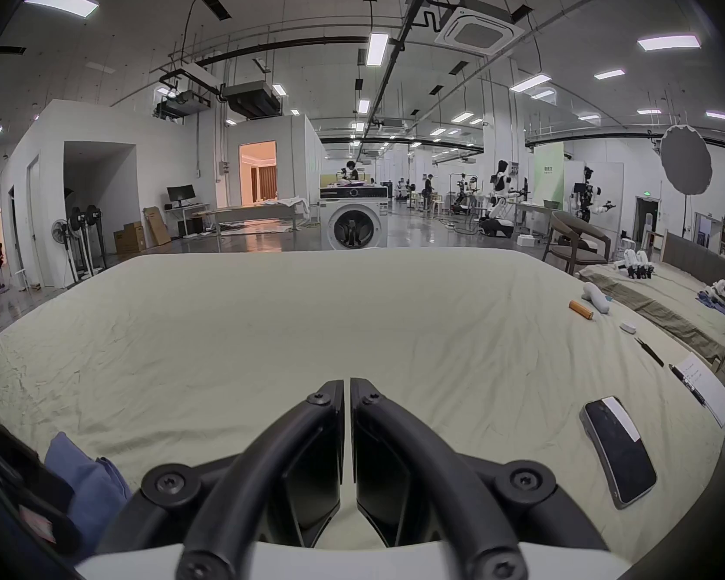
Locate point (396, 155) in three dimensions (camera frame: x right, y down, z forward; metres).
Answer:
(1.156, -4.388, 7.236)

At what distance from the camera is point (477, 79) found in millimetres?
5096

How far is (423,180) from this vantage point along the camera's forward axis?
24.236 feet

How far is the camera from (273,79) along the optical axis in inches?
237.43

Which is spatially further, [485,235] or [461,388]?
[485,235]

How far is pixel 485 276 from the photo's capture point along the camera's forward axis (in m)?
0.704

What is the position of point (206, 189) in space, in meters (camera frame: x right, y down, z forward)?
(-4.198, -2.653, 5.390)

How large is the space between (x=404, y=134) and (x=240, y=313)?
29.213 ft

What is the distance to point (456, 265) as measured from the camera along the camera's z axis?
80.7 cm

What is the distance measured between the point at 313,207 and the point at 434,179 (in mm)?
4064

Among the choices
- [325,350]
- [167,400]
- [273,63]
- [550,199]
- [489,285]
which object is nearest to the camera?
[167,400]

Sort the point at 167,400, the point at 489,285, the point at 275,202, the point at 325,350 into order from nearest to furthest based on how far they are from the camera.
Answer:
1. the point at 167,400
2. the point at 325,350
3. the point at 489,285
4. the point at 275,202

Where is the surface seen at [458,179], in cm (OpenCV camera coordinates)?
(320.6, -361.4, 723.1)

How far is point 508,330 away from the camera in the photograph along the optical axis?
16.74 inches

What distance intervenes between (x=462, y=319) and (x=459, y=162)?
338.80 inches

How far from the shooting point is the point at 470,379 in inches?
12.55

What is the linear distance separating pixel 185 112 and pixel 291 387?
7.491 meters

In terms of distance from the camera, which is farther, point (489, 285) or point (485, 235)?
point (485, 235)

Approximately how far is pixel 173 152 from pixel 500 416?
7.265 meters

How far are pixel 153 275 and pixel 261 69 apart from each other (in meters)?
8.517

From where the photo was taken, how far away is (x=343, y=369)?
34.9 cm

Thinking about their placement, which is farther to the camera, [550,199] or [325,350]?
[550,199]

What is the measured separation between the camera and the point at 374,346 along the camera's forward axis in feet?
1.313
